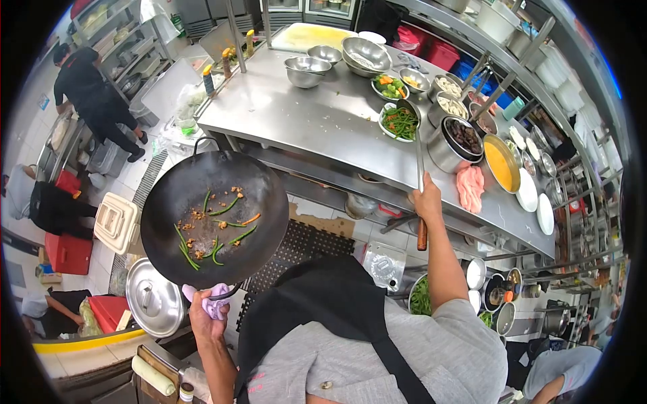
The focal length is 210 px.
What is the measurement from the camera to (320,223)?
4.528ft

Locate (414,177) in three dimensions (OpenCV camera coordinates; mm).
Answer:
(314, -98, 632)

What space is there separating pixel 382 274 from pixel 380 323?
2.725 feet

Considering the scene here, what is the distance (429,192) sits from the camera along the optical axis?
457 mm

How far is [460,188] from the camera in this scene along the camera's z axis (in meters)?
0.599

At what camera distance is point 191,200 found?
589 millimetres

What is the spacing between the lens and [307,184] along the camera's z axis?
1.249 meters

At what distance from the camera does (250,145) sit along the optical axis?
0.940m

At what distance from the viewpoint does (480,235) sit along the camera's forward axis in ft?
3.047

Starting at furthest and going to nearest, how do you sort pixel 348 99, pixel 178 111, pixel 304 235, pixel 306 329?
pixel 304 235, pixel 178 111, pixel 348 99, pixel 306 329

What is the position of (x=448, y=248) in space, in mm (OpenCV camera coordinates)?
(291, 94, 396)

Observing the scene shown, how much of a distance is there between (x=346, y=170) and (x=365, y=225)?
590 mm

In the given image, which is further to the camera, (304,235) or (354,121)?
(304,235)

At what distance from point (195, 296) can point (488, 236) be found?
1350mm

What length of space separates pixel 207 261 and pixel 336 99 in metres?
0.688

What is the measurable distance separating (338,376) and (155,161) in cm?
206.5

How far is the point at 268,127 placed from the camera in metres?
0.648

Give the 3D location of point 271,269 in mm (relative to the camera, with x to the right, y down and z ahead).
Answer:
(-312, 409, 1284)

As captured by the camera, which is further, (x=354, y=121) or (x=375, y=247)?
(x=375, y=247)

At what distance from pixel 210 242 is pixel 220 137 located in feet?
1.714

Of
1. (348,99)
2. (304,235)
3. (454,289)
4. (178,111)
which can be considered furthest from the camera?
(304,235)

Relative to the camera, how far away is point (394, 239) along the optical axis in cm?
137.5

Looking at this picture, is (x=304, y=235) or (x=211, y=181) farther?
(x=304, y=235)
